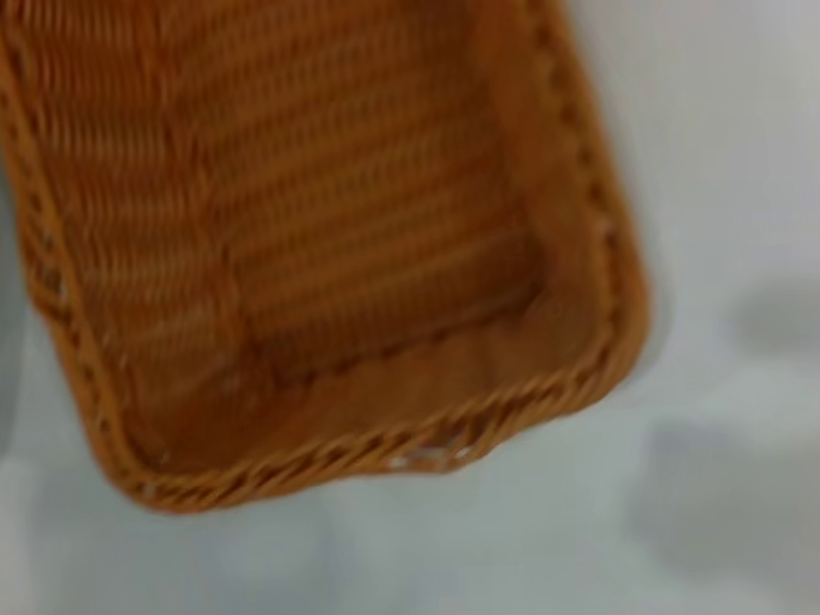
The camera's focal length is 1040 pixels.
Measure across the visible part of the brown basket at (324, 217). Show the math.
Physical size ≈ 20.2 cm
Edges: (25, 260), (612, 165)
Size in the image = √((612 - 25)² + (260 - 165)²) = 595 px
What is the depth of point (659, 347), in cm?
40.0
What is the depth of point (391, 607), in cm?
44.3
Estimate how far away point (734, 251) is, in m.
0.390
